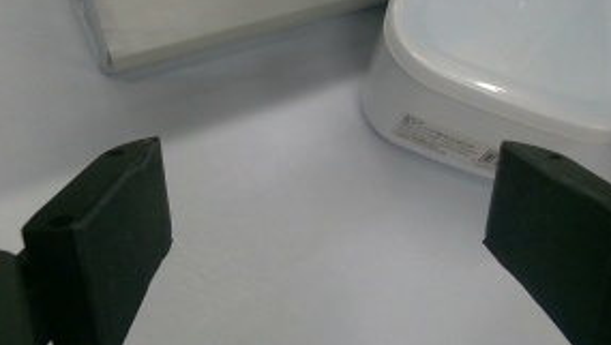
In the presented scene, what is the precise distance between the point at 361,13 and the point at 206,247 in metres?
0.173

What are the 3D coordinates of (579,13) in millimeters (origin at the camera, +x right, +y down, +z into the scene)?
(126, -73, 216)

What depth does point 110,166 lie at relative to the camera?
3.53 inches

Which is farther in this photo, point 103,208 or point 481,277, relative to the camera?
point 481,277

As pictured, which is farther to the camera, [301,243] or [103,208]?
[301,243]

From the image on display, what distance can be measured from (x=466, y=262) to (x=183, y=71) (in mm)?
169

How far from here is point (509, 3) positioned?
0.695 ft

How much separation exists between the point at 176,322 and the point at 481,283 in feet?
0.444

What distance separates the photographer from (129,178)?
8.7 cm

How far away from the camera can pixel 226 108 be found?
0.235 m

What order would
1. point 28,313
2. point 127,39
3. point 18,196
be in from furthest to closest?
point 127,39 → point 18,196 → point 28,313

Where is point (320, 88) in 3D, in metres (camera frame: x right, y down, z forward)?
(0.008, -0.045, 0.251)

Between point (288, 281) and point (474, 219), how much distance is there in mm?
99

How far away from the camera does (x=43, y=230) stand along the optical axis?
0.069 metres

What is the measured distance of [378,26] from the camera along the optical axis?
0.927 feet

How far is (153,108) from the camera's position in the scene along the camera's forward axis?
8.93 inches

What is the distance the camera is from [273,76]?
0.249 m

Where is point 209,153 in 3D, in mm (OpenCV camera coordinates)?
(-46, -9, 220)

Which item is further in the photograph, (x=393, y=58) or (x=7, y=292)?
(x=393, y=58)

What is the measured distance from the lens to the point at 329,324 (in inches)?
7.55

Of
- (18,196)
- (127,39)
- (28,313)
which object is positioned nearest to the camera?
(28,313)

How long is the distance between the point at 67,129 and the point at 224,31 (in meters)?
0.090
